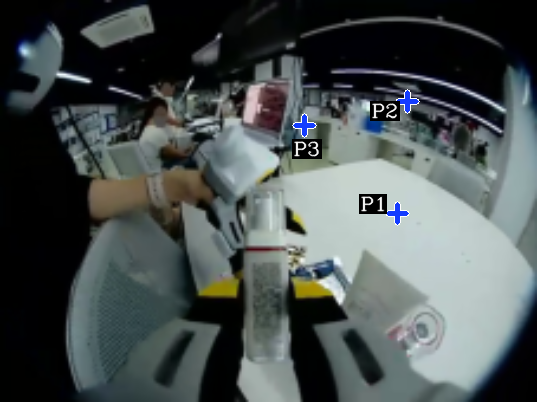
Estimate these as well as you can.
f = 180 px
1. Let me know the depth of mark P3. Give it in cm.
about 331 cm
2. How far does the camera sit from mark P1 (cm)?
about 46 cm
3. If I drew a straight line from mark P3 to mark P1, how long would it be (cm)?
about 326 cm
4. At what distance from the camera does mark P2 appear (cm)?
about 332 cm
